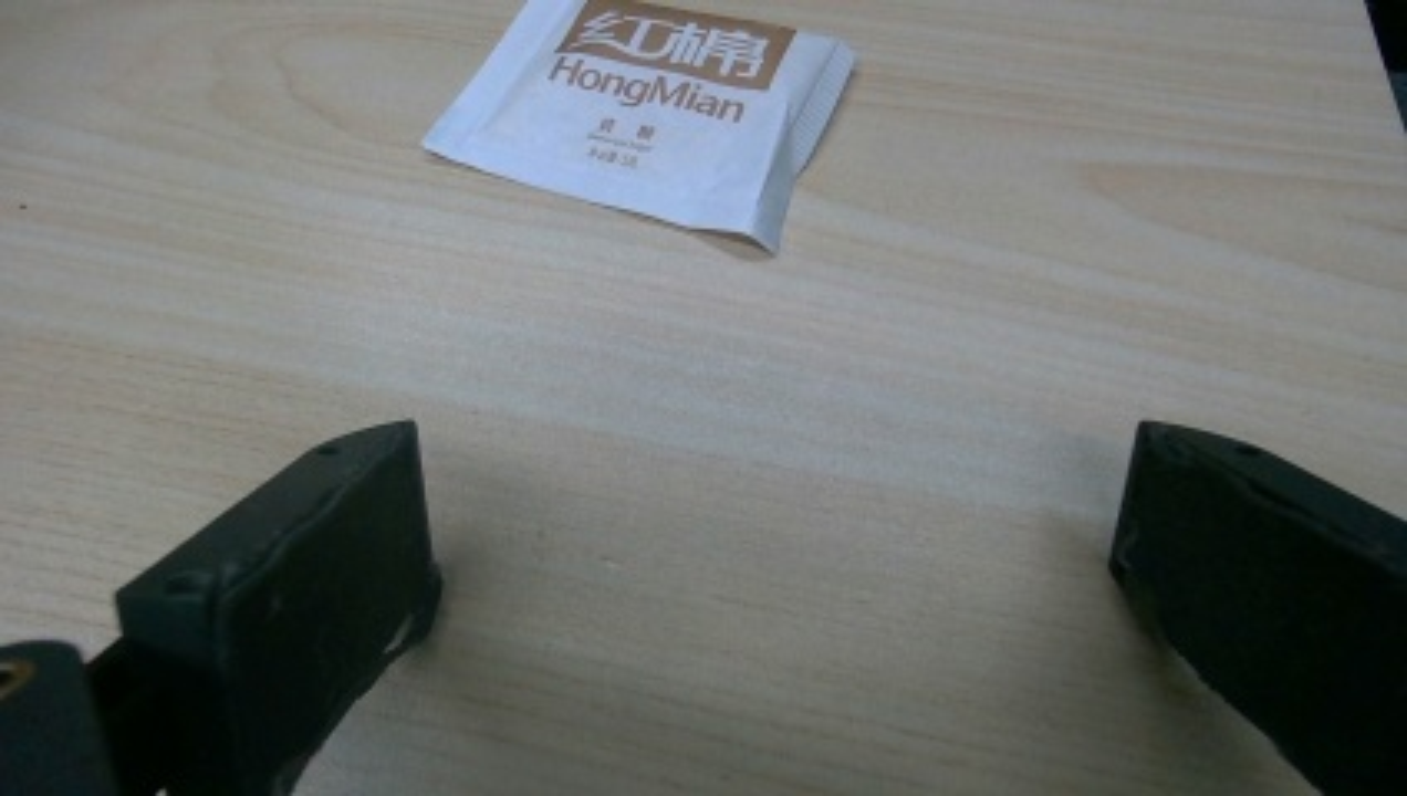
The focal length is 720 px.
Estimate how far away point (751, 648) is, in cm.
9.3
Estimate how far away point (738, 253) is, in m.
0.120
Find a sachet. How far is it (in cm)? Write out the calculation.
Location: (645, 101)
Opposite edges: (490, 59), (814, 147)
Size in the image = √((814 - 490)² + (147 - 59)²) = 336 px
Real size ≈ 6.6 cm
Distance from the camera = focal length × real size / size in the image = 720 × 6.6 / 336 = 14.1 cm
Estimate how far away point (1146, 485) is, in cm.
7.8
